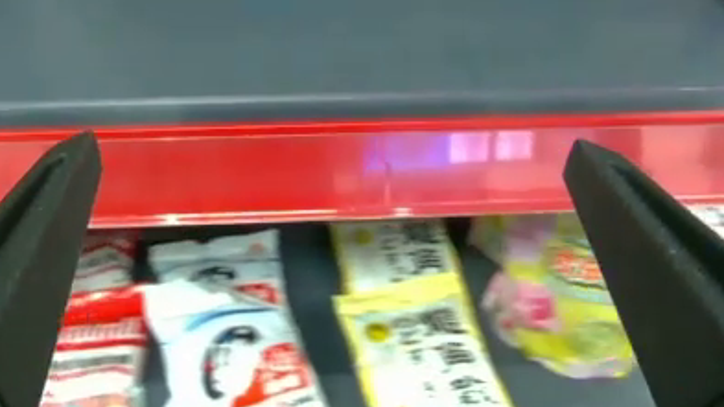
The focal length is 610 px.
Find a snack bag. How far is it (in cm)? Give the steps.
Pixel: (437, 402)
Edge pixels: (365, 396), (487, 359)
Size in the image = sqrt((487 - 365)**2 + (396 - 359)**2) = 127 px
Real size ~ 12.1 cm
Distance from the camera = focal length * real size / size in the image = 610 * 12.1 / 127 = 58.1 cm
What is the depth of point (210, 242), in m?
0.652
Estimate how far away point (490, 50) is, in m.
0.255
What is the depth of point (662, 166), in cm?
23.7
